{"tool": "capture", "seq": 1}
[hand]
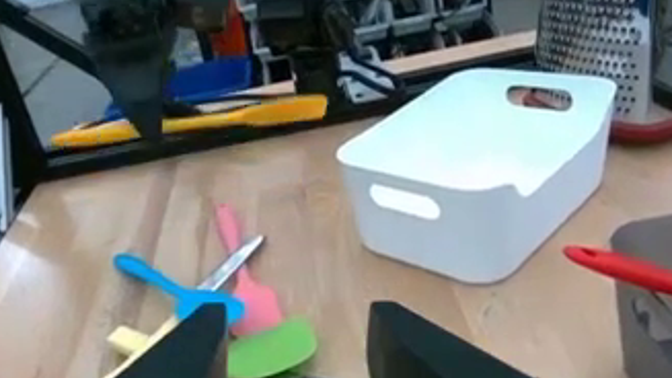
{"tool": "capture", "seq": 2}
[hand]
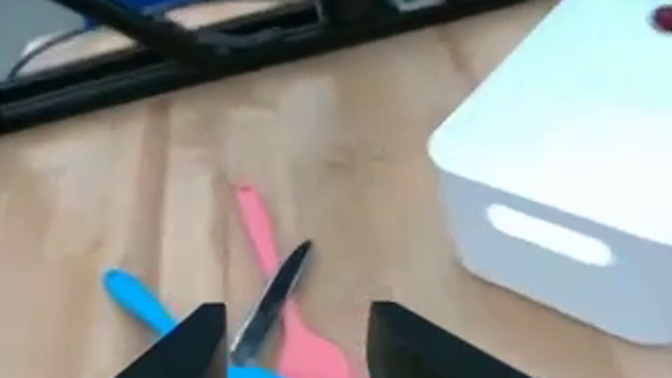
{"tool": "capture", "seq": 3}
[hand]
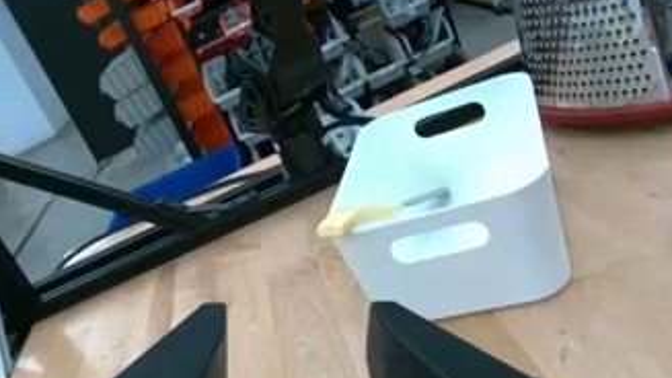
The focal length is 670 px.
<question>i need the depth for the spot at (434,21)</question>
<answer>From the viewpoint of this photo, the spot at (434,21) is 2.313 metres away.</answer>
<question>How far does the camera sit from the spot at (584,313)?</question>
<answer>The camera sees the spot at (584,313) at a depth of 0.403 metres.</answer>
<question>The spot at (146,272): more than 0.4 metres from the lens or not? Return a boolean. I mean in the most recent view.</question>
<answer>true</answer>
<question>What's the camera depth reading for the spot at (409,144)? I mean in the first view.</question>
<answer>Looking through the camera, the spot at (409,144) is about 0.536 metres away.</answer>
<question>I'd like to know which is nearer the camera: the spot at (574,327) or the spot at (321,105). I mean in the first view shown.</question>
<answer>The spot at (574,327) and the spot at (321,105) differ in depth, and the closer of them is the spot at (574,327).</answer>
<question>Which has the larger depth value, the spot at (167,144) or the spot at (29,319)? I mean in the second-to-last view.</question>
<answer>Comparing the spot at (167,144) with the spot at (29,319), the object at greater depth is the spot at (167,144).</answer>
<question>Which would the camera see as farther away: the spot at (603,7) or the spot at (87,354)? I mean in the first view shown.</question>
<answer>Looking at the spot at (603,7) and the spot at (87,354), the one further back is the spot at (603,7).</answer>
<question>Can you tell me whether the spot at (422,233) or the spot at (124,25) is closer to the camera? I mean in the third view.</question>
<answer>Weighing the spot at (422,233) against the spot at (124,25) for camera distance, the nearer is the spot at (422,233).</answer>
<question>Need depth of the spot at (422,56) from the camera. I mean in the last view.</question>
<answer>The spot at (422,56) lies at roughly 2.329 metres from the camera.</answer>
